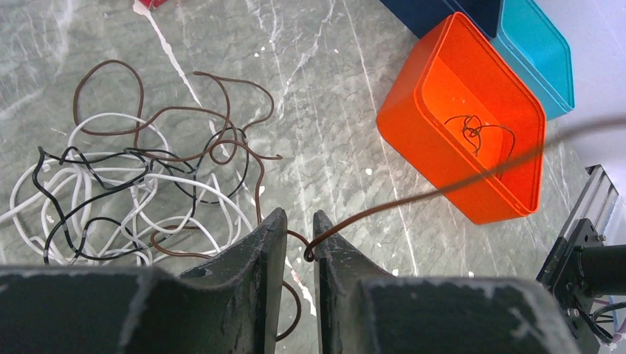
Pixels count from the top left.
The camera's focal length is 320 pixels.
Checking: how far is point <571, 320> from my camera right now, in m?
I'd say 0.386 meters.
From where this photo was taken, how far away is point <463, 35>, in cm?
38.6 centimeters, roughly.
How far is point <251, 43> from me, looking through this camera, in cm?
Depth: 27.7 centimeters.
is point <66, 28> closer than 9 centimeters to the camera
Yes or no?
No.
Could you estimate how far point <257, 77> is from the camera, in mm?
The depth is 269 millimeters.
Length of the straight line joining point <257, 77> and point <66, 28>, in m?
About 0.131 meters.
